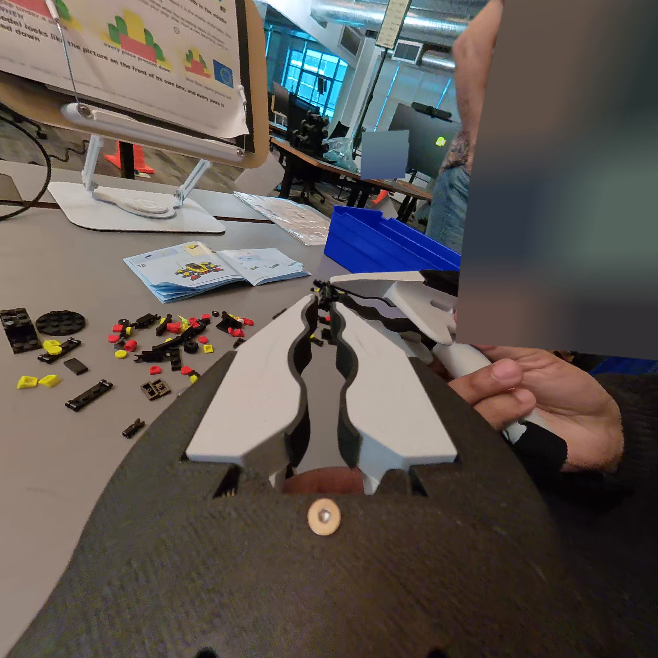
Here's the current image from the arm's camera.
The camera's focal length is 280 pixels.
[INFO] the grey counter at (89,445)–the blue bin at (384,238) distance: 19.1in
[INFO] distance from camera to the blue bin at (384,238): 20.1in
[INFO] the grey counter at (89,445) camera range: 7.2in
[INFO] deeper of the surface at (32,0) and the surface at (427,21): the surface at (427,21)
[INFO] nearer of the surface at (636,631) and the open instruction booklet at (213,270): the surface at (636,631)
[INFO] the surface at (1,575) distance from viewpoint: 5.1in
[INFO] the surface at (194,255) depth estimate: 15.1in
